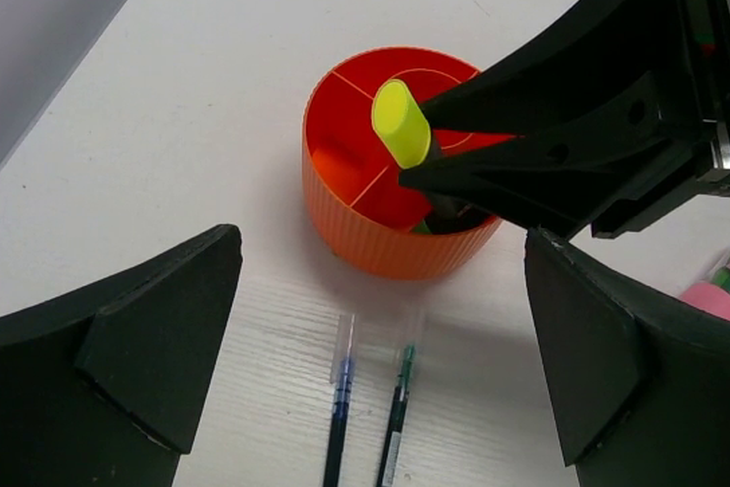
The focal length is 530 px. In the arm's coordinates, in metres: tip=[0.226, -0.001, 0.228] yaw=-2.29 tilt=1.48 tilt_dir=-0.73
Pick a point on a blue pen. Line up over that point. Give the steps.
Blue pen: pixel (348, 328)
Spot straight below the gripper: (322, 397)
Error right in the picture ≈ 0.014 m
Error up in the picture ≈ 0.045 m
Picture right, in the arm's axes = (cos(yaw), sin(yaw)) = (cos(-2.29), sin(-2.29)) = (-0.659, -0.752)
Picture up, in the arm's axes = (-sin(yaw), cos(yaw)) = (0.752, -0.659)
Move = error right * picture right + error up * picture up = 0.014 * (-0.659, -0.752) + 0.045 * (0.752, -0.659) = (0.025, -0.040) m
Goal = tip + move = (0.226, -0.001) + (0.025, -0.040) = (0.251, -0.041) m
Length of the move = sqrt(0.025^2 + (-0.040)^2) = 0.047 m
Lined up to begin with (within 0.02 m)? 0.047 >= 0.02, so no
